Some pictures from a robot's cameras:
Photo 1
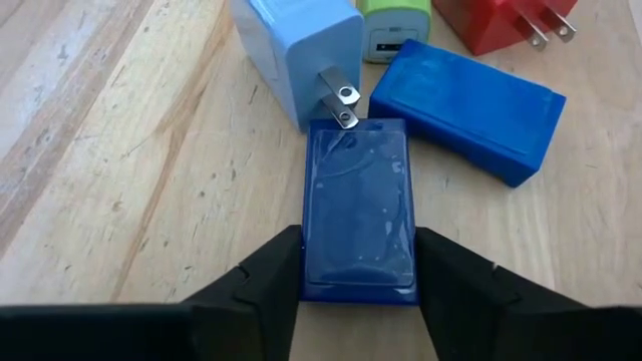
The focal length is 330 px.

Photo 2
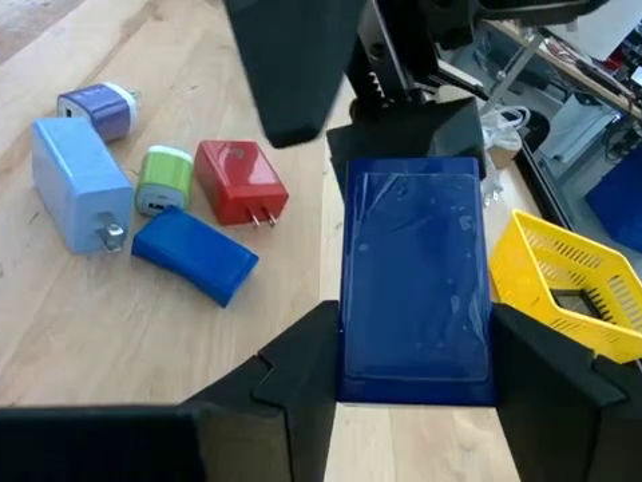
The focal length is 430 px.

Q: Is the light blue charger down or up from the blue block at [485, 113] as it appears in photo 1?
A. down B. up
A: B
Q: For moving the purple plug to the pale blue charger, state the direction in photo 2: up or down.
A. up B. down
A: B
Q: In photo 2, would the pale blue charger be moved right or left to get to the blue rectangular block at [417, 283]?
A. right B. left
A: A
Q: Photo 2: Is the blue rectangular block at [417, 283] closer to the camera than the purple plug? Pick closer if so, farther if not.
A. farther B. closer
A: B
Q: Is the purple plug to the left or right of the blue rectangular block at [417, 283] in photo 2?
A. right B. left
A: B
